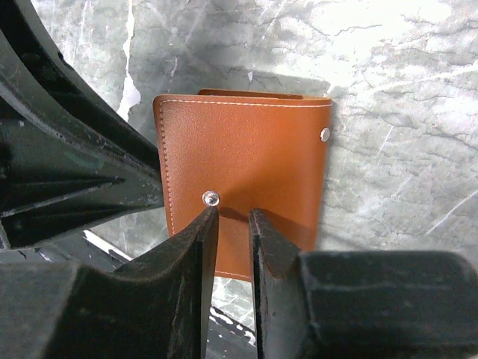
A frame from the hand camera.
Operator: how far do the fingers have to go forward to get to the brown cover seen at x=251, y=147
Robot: 0.6in
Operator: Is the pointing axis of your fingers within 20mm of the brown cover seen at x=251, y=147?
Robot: No
